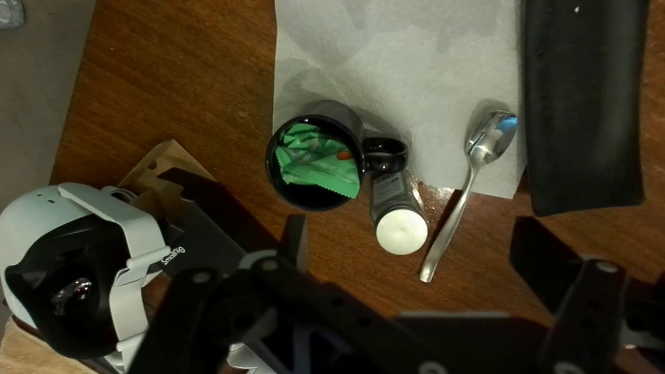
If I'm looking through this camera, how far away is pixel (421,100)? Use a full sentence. Pixel (421,100) is at a depth of 37.0 centimetres.
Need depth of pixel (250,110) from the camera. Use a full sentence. Pixel (250,110) lies at roughly 39.2 centimetres from the camera.
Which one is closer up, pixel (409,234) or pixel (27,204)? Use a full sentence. Comparing pixel (409,234) with pixel (27,204), the nearer to the camera is pixel (409,234).
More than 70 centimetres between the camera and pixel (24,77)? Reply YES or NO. YES
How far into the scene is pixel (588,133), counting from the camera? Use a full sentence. The estimated depth of pixel (588,133) from the camera is 35.4 centimetres.
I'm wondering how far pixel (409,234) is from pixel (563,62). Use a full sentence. The real-world distance between pixel (563,62) and pixel (409,234) is approximately 20.7 centimetres.
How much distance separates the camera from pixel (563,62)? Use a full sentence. The estimated depth of pixel (563,62) from the camera is 33.7 centimetres.
